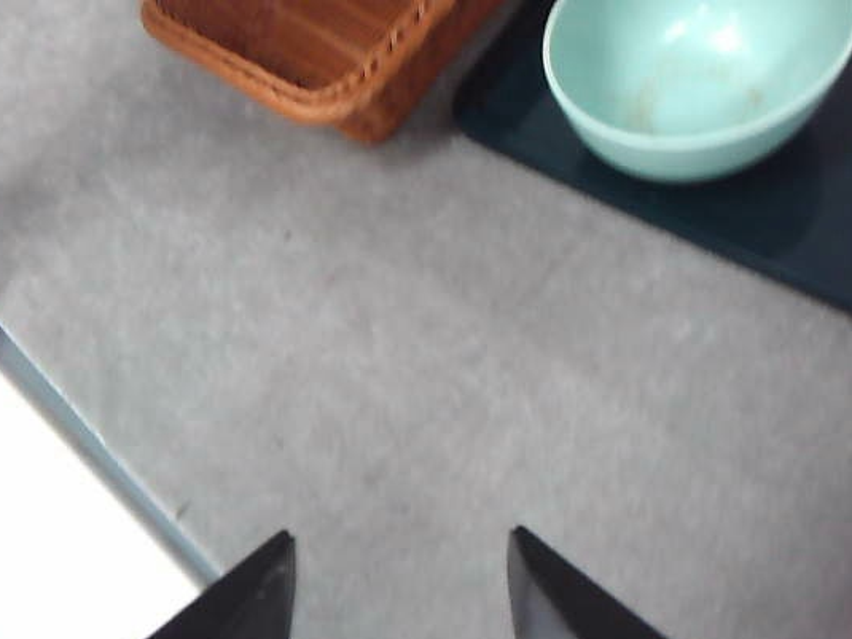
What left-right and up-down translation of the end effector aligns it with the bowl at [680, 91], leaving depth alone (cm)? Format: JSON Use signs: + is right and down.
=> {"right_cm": 13.5, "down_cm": -7.6}
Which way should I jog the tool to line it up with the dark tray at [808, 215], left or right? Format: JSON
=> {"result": "right"}
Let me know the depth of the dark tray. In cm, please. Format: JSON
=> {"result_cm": 30.4}
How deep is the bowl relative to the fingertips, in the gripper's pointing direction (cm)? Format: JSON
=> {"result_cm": 26.8}
